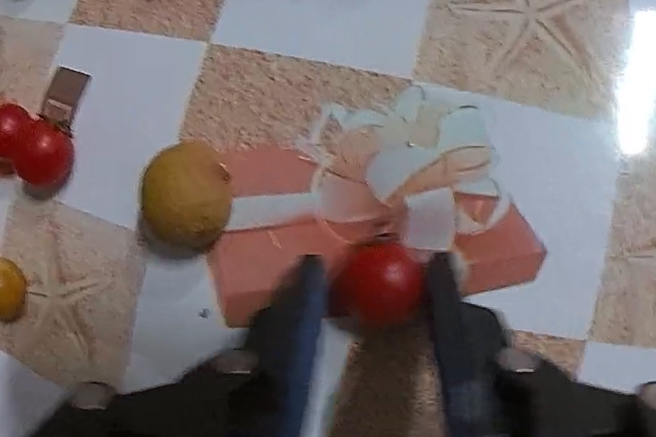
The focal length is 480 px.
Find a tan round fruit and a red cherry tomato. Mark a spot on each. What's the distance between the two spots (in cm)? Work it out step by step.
Tan round fruit: at (186, 195), depth ≈ 11.5 cm
Red cherry tomato: at (382, 283), depth ≈ 11.1 cm
Difference in the image plane ≈ 5.3 cm
Depth difference = 11.5 - 11.1 = 0.4 cm
Straight-line distance = √(difference in the image plane² + depth difference²) = √(5.3² + 0.4²) = 5.3 cm
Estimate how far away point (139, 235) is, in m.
0.136
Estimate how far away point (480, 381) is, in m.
0.077
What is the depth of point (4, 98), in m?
0.151
